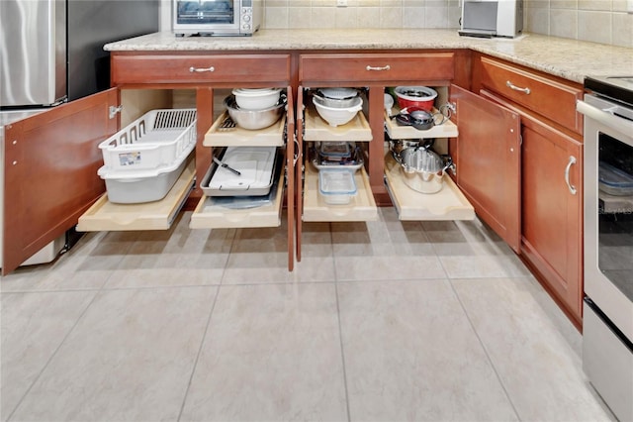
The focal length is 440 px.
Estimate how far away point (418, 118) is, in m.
2.127
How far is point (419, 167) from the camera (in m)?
2.209
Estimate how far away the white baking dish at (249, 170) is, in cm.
209.0
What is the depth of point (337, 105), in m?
2.035
